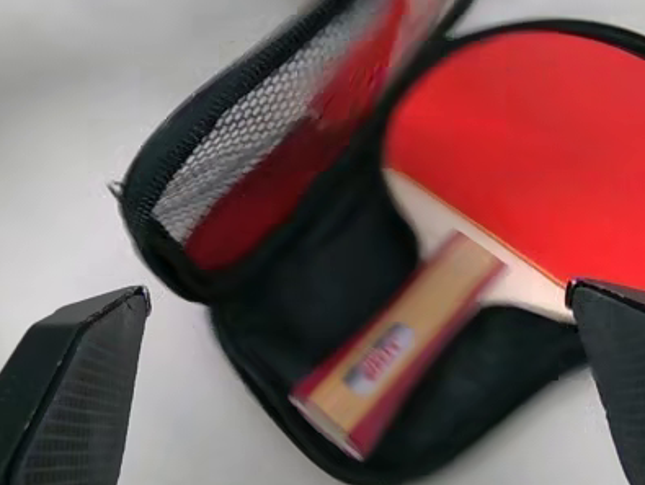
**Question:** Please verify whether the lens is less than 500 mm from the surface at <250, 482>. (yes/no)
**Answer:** Yes

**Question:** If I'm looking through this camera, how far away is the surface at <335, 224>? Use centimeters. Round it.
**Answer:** 29

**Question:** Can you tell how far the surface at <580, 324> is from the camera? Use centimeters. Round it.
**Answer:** 11

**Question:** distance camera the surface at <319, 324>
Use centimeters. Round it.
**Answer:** 27

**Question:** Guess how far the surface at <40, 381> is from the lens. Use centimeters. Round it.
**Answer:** 7

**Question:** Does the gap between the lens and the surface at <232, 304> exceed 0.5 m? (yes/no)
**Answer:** No

